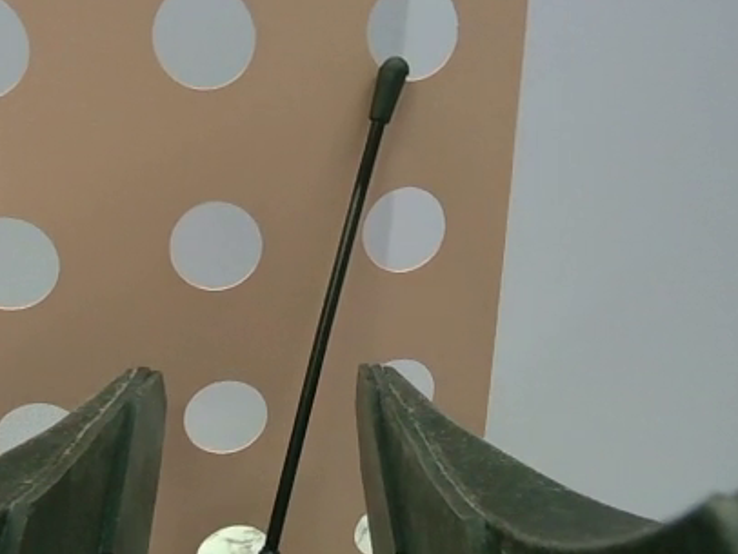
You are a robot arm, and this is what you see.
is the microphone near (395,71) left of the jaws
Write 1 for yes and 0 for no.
0
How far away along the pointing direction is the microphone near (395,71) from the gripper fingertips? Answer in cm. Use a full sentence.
Counting only the direction the gripper points, the microphone near (395,71) is ahead of the jaw tips by 4.6 cm.
